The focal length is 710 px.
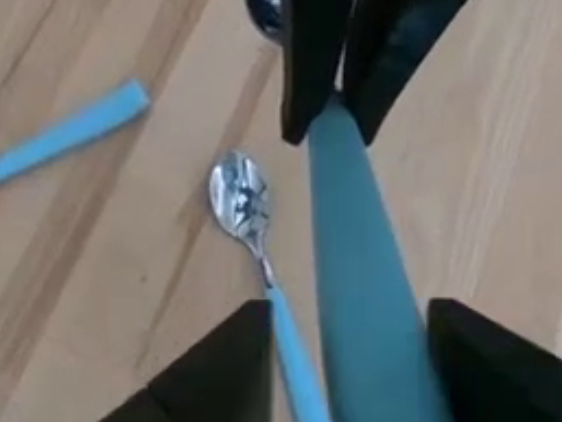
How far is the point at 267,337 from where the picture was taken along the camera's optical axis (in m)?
0.090

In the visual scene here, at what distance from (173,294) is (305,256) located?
0.067 metres

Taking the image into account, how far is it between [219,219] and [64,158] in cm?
8.3

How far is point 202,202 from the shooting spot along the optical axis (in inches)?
13.85

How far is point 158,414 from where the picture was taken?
0.068m

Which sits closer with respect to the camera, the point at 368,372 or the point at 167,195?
the point at 368,372

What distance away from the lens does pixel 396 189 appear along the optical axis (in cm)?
36.8

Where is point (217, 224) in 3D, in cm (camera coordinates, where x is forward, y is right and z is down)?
(35.0, -3.1, 0.6)

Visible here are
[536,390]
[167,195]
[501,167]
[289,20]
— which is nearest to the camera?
[536,390]

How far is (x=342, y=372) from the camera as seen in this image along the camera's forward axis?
0.089m

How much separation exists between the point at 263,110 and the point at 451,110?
103mm

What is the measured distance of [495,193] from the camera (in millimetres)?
375

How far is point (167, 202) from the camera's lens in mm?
349

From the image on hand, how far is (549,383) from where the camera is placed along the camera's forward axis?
0.248 ft

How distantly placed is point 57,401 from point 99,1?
205mm

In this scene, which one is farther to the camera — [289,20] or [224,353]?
[289,20]

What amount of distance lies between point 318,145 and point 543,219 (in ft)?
0.916

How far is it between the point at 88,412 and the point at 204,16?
0.210m

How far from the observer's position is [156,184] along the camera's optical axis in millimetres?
351

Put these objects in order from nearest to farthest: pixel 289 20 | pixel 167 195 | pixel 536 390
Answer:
pixel 536 390 → pixel 289 20 → pixel 167 195

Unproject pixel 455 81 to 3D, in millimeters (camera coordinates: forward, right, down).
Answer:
(389, 96, -71)

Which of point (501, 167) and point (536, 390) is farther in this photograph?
point (501, 167)

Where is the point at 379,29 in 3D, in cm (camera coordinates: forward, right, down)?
(12.6, 1.7, -3.2)
